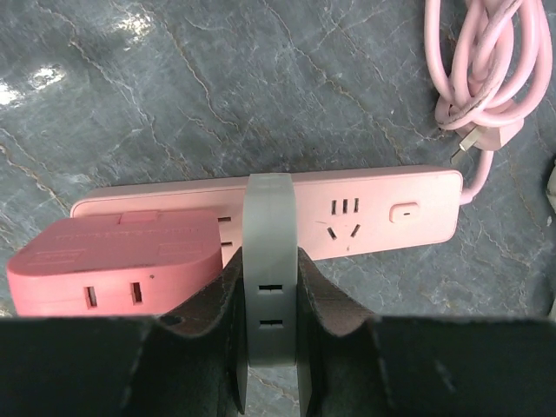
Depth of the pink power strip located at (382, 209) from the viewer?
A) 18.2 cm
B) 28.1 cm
A
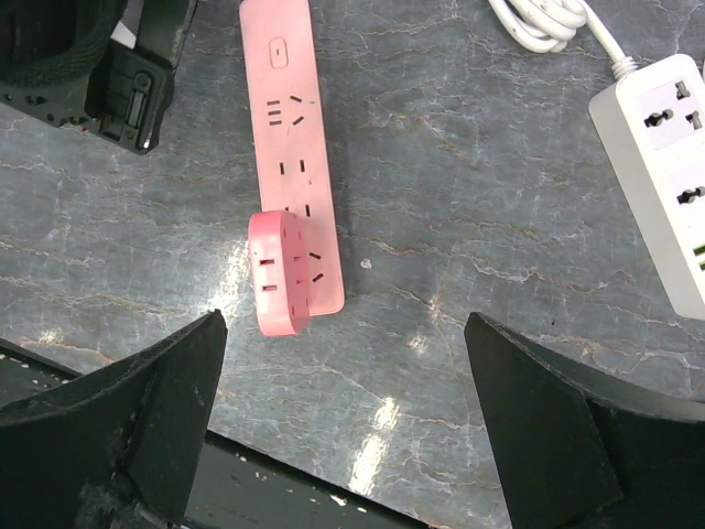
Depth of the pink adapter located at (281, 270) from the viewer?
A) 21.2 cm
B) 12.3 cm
A
